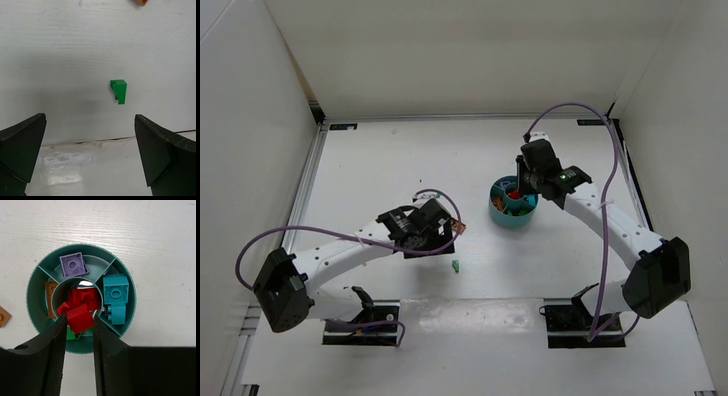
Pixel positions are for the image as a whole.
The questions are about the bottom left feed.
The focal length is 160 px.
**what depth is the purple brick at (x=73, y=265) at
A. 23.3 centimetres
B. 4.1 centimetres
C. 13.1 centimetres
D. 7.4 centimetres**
A

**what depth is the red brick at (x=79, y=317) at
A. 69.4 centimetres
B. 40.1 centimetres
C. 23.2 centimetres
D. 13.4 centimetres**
D

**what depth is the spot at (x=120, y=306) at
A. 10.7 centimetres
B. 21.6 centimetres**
B

